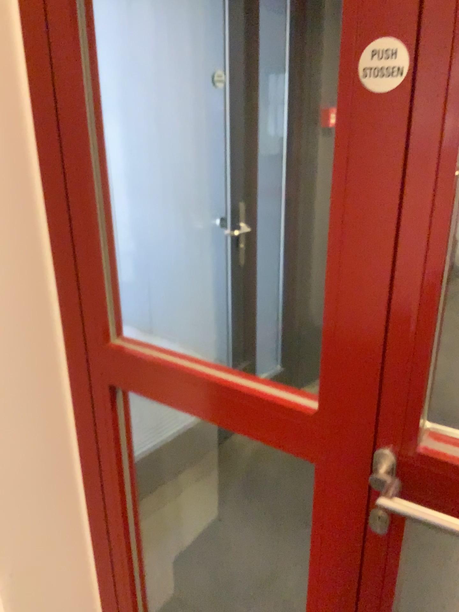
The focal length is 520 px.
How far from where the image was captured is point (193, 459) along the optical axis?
6.15ft

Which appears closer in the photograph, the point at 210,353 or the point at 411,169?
the point at 411,169

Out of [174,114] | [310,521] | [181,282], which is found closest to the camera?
[310,521]

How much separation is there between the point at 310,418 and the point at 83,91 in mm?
673

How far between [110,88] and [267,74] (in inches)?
36.4

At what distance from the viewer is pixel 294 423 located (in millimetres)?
846

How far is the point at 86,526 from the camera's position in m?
1.31

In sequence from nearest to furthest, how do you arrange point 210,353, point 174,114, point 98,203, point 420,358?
1. point 420,358
2. point 98,203
3. point 174,114
4. point 210,353

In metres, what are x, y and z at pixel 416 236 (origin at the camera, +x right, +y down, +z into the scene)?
(0.23, -0.08, 0.63)

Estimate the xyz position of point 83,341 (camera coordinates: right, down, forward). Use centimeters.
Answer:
(-31, 9, 110)

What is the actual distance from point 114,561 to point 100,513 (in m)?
0.17

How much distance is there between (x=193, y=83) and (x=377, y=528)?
1309 millimetres

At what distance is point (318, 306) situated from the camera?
2.86 metres

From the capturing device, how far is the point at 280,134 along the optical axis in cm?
261

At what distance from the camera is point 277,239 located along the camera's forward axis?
284cm

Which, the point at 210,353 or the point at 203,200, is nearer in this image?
the point at 203,200

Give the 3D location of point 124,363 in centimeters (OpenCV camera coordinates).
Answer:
(-21, 13, 106)

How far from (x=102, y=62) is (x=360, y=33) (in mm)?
2486

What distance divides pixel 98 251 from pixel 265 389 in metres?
0.42

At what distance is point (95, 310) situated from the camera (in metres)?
1.05

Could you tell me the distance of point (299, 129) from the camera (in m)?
2.60

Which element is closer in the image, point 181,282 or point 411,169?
point 411,169

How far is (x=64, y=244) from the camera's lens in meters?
1.04
